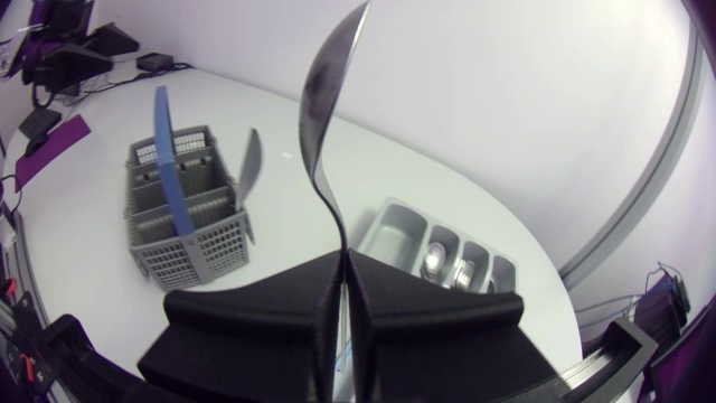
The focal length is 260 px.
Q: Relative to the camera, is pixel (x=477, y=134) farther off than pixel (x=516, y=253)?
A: Yep
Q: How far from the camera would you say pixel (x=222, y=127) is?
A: 591 millimeters
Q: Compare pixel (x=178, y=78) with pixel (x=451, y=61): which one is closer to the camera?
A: Pixel (x=451, y=61)
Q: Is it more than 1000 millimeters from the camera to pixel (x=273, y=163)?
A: Nope
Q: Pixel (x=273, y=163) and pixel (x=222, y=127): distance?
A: 209 millimeters
